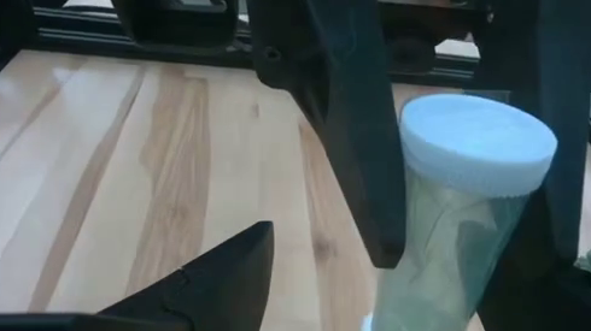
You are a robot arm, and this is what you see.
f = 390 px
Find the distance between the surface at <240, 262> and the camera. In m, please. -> 0.079 m
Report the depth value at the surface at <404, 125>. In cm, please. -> 6.9 cm
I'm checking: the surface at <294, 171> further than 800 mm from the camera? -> No
